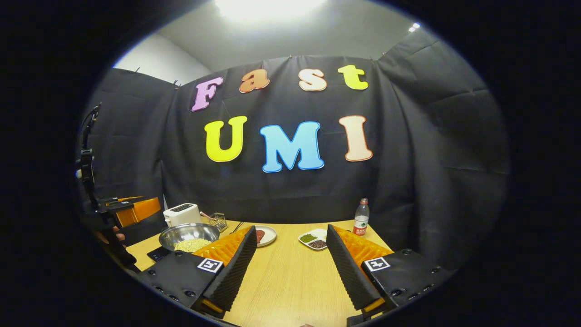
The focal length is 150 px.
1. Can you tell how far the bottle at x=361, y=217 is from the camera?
It's roughly 52.9 cm from the lens.
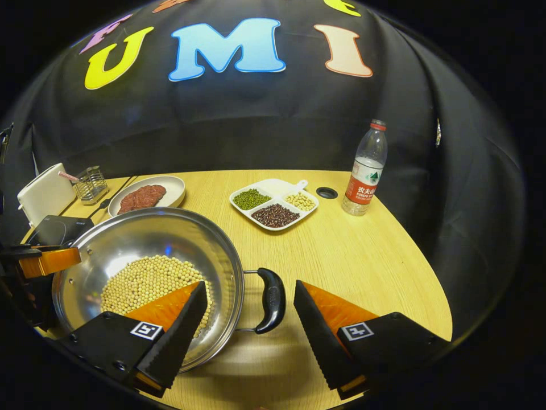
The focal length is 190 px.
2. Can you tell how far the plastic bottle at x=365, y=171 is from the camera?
It's roughly 32.6 cm from the lens.
